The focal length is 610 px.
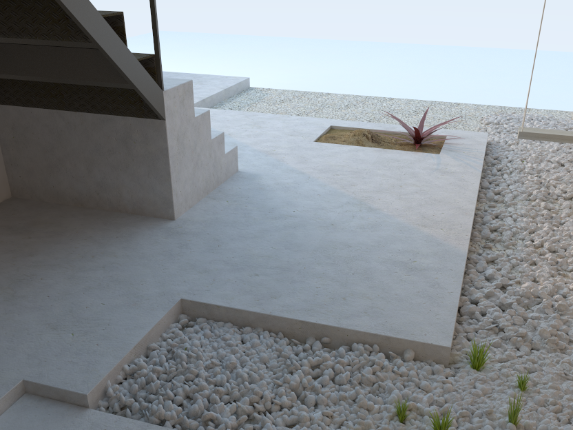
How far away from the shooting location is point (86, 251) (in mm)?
3172

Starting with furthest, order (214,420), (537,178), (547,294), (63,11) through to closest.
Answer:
(537,178), (547,294), (63,11), (214,420)

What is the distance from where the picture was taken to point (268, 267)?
118 inches

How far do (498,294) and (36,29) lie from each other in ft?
7.89

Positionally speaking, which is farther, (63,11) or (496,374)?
(63,11)

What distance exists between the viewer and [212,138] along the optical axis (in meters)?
3.91

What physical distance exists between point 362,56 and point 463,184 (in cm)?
1043

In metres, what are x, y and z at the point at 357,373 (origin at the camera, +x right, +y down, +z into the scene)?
(0.28, 0.62, 2.35)

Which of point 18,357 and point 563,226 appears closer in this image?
point 18,357

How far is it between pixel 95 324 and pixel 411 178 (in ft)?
8.07

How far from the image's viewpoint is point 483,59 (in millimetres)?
13723

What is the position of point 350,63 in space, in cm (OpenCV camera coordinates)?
(137, -321, 1321)

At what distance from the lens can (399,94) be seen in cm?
1037

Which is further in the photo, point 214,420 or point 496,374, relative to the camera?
point 496,374

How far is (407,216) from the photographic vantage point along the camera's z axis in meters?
3.60

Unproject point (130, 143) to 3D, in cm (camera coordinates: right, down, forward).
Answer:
(-87, -39, 345)

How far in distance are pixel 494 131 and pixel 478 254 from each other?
2646 millimetres

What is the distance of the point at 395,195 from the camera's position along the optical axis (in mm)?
3915

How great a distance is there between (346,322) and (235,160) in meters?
2.03

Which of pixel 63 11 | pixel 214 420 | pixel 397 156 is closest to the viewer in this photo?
pixel 214 420

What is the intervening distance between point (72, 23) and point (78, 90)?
0.77m

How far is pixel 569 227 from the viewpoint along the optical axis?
364 centimetres

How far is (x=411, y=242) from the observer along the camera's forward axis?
3268mm
